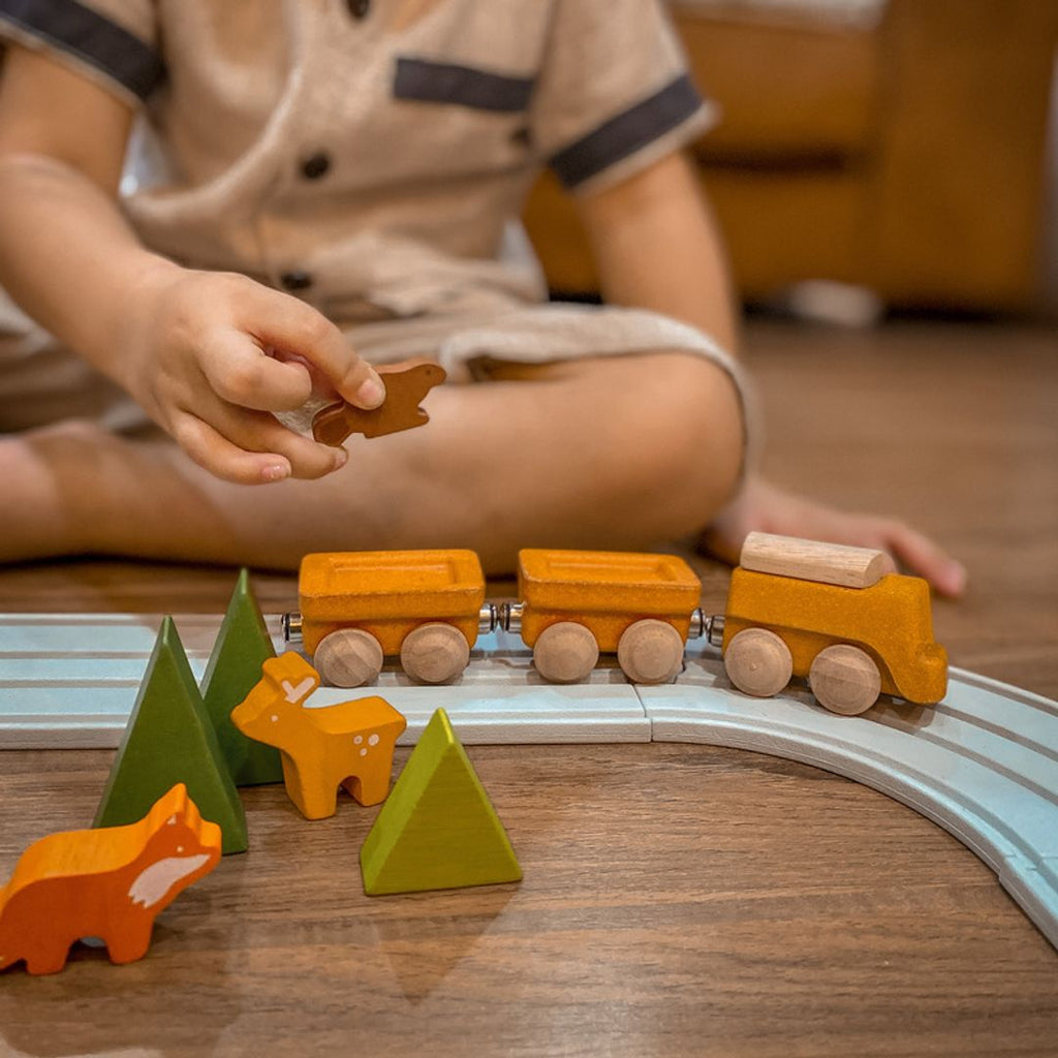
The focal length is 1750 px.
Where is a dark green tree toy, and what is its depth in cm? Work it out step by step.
Position in the image: (238, 684)
Endpoints: (240, 571), (245, 785)
Apparent size = √((245 − 240)² + (785 − 571)²) = 214 px
Physical size ≈ 7.4 cm
Depth = focal length × physical size / apparent size = 1750 × 7.4 / 214 = 60.5 cm
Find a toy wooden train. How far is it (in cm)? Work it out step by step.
Position in the image: (633, 618)
Endpoints: (301, 608), (930, 628)
Apparent size = √((930 − 301)² + (628 − 608)²) = 629 px
Physical size ≈ 23.5 cm
Depth = focal length × physical size / apparent size = 1750 × 23.5 / 629 = 65.4 cm
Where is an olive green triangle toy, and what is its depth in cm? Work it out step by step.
Position in the image: (170, 750)
Endpoints: (162, 623), (225, 853)
Apparent size = √((225 − 162)² + (853 − 623)²) = 238 px
Physical size ≈ 7.6 cm
Depth = focal length × physical size / apparent size = 1750 × 7.6 / 238 = 55.9 cm
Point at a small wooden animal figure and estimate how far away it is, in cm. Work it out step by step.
Position in the image: (320, 737)
Endpoints: (257, 686), (389, 791)
Apparent size = √((389 − 257)² + (791 − 686)²) = 169 px
Physical size ≈ 5.6 cm
Depth = focal length × physical size / apparent size = 1750 × 5.6 / 169 = 58.0 cm
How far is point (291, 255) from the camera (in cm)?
84.5
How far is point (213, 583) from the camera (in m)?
0.797
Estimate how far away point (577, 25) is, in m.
0.870
